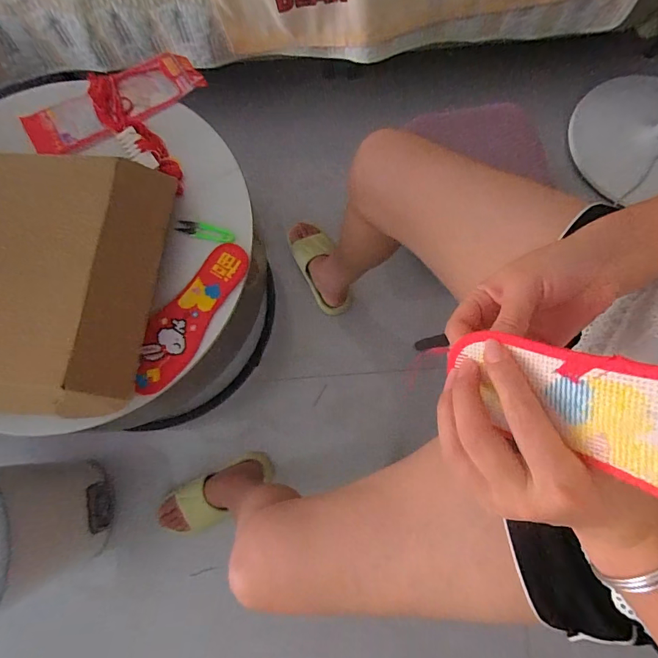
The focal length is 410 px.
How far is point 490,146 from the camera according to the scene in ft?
2.94

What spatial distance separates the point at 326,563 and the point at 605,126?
1244mm

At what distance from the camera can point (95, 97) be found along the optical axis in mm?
654

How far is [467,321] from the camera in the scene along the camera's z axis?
28.4cm

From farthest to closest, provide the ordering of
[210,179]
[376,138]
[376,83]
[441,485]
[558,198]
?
[376,83], [210,179], [376,138], [558,198], [441,485]

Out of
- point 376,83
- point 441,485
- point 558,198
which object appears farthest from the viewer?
point 376,83

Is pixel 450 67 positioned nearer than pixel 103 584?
No

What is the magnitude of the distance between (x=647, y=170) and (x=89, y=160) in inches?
47.40

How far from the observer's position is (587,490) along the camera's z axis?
201 millimetres

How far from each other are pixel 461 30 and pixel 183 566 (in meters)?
1.25

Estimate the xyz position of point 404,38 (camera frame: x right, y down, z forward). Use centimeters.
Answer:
(15.8, -60.9, 85.0)

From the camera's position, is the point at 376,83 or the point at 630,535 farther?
the point at 376,83

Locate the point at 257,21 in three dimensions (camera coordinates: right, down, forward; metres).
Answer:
(-0.137, -0.588, 0.777)

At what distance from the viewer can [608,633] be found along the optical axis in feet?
1.12

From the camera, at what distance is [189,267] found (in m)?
0.62

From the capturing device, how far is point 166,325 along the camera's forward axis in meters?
0.58

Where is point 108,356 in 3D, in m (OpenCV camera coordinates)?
(-0.300, 0.037, 0.552)

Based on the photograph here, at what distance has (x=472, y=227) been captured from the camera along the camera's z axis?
49.9cm

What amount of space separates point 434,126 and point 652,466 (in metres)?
0.83

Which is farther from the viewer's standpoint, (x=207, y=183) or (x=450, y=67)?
(x=450, y=67)

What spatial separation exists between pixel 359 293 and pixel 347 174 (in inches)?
16.96

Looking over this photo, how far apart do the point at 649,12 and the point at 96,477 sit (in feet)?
4.93

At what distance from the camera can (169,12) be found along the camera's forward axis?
766 millimetres
